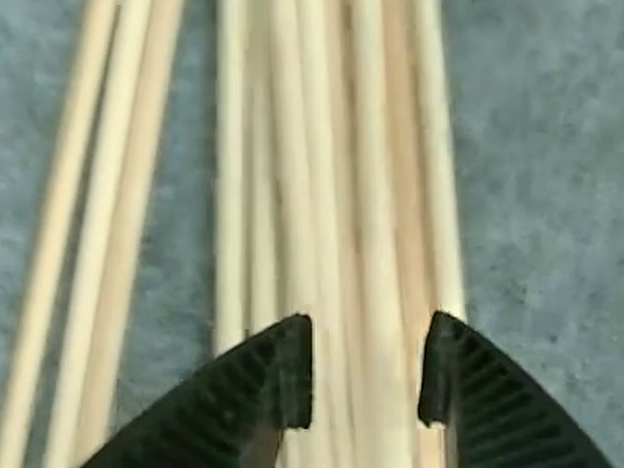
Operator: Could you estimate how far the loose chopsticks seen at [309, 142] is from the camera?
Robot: 132mm
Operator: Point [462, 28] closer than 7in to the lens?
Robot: yes
